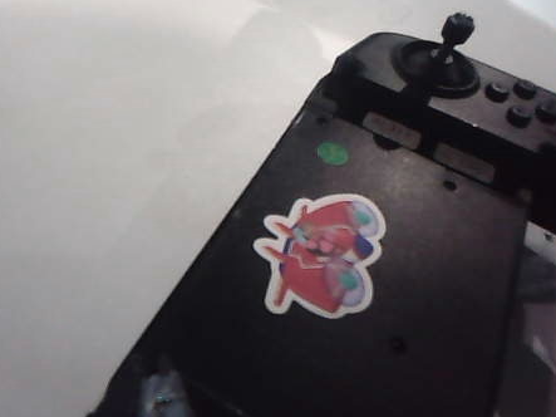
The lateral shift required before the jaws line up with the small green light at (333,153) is 5.2 cm right.
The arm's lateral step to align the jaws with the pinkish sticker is 4.3 cm right.
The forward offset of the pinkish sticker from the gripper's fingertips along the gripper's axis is 6.4 cm.
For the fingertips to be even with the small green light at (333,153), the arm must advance 10.2 cm.
